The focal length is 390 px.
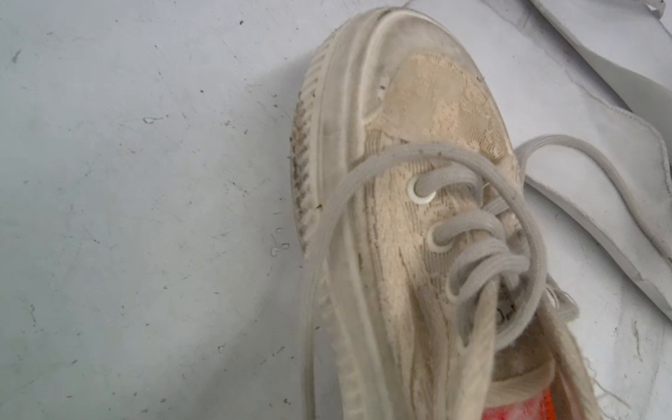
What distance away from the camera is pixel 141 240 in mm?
185

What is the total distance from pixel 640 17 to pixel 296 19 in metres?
0.240

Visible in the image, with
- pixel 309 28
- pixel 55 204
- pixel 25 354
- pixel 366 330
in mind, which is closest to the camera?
pixel 366 330

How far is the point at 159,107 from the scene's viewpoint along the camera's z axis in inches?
8.14

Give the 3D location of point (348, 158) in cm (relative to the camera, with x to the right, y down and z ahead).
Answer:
(0.5, -1.4, 12.2)

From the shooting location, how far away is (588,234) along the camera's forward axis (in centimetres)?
19.5

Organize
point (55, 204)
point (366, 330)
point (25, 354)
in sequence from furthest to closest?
1. point (55, 204)
2. point (25, 354)
3. point (366, 330)

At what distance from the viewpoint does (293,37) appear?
228mm

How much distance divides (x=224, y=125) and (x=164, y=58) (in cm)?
4.2

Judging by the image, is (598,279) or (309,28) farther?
(309,28)

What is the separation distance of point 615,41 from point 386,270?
24.8 cm

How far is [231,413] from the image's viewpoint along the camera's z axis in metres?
0.162

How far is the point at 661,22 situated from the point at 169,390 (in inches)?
14.42

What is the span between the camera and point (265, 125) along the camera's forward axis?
0.207 meters

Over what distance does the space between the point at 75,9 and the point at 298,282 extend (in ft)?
0.522

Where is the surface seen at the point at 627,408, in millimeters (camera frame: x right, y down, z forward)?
(143, 93, 163)

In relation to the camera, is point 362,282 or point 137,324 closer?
point 362,282

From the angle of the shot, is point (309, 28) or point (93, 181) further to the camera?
point (309, 28)

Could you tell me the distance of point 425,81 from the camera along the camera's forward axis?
0.156 m

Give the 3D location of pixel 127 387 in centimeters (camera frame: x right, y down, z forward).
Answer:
(-7.3, 6.2, 16.5)

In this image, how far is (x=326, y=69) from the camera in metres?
0.144

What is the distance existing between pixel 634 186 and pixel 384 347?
18.9cm

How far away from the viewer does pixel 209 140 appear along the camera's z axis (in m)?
0.203
